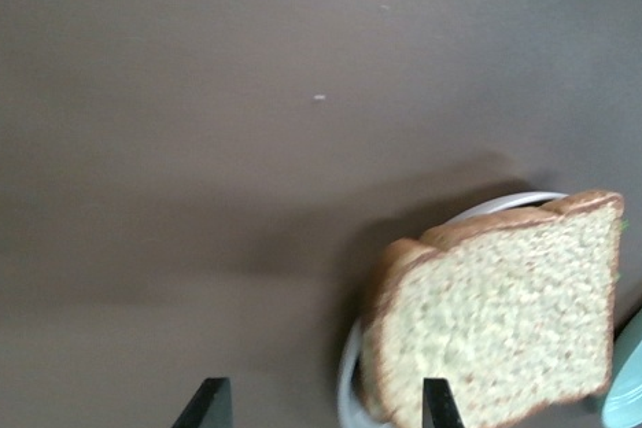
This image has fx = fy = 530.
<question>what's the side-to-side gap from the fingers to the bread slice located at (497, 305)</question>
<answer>Right: 0.081 metres.</answer>
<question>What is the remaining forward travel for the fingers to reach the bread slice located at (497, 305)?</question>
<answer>0.110 metres.</answer>
